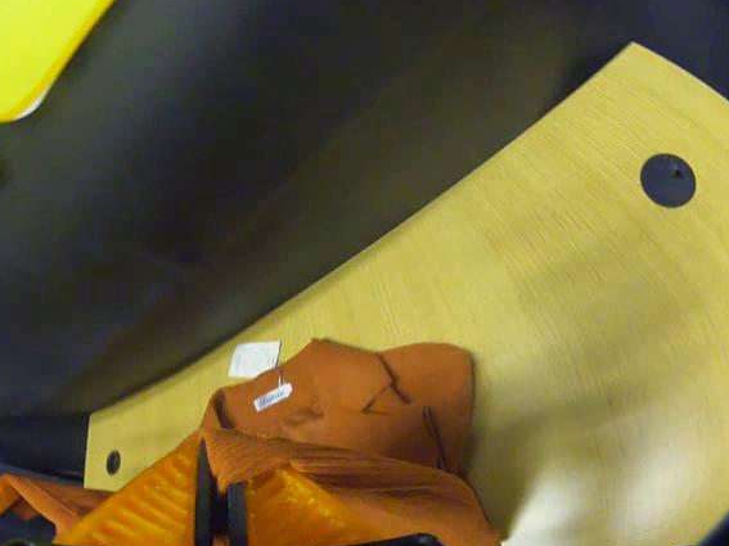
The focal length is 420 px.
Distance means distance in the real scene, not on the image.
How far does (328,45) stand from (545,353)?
29.3 cm

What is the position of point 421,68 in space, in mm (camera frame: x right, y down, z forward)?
(54, -165, 271)

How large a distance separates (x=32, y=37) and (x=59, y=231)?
0.18 metres

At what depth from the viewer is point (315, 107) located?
0.26 metres

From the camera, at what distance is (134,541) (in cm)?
6.2

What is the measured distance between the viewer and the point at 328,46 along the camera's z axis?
22.7 centimetres

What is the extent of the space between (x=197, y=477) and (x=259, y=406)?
36.3 cm

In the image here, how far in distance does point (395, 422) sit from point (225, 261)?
0.23m

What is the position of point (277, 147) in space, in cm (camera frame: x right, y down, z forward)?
(-5.9, -10.3, 28.0)

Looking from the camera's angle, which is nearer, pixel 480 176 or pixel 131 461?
pixel 480 176

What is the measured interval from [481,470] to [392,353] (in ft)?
0.48

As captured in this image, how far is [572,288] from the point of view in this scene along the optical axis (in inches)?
12.33

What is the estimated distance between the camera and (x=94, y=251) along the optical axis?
0.927 ft

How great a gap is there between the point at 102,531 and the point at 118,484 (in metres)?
0.67

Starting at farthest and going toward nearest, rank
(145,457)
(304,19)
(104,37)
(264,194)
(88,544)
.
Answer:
(145,457) → (264,194) → (304,19) → (104,37) → (88,544)

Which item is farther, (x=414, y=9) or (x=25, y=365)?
(x=25, y=365)

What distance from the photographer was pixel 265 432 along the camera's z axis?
0.41m

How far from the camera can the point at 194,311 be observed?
419mm

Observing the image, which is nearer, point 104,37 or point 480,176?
point 104,37

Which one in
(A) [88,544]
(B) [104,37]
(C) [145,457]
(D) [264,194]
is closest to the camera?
(A) [88,544]

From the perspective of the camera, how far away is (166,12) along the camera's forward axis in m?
0.17

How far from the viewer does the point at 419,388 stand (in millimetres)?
339

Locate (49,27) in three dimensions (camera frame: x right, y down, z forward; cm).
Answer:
(-15.4, -15.7, 13.6)
